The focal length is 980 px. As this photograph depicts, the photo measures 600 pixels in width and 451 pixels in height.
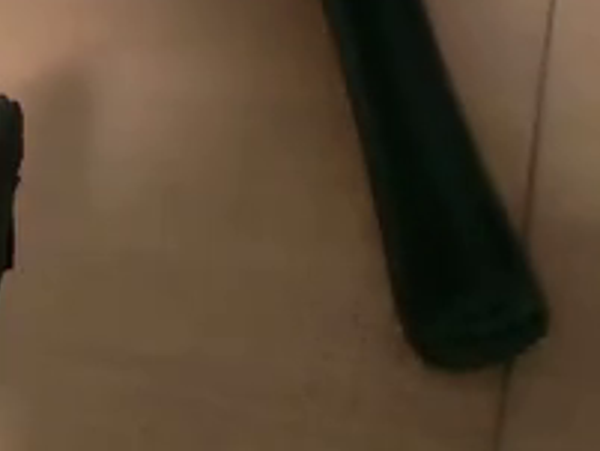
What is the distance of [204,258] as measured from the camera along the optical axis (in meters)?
0.182

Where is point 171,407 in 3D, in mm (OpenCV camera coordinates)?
(-22, 31, 172)

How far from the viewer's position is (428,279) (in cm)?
16.5

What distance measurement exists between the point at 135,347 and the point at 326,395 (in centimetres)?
3.4

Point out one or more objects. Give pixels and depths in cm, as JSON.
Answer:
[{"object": "black utensil", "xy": [368, 70], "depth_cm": 17.7}]

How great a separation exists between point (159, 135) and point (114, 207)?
0.055 feet

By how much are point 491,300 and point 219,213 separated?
53mm

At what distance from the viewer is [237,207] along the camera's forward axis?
0.608ft

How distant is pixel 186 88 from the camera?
0.194 m

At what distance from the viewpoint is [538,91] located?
0.195 metres

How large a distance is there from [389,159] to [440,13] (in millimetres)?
43

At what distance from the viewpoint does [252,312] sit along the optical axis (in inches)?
7.01

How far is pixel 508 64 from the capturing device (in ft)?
0.644

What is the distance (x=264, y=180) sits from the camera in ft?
0.615

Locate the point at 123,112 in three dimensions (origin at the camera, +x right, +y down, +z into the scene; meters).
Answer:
(-0.034, -0.022, 0.193)
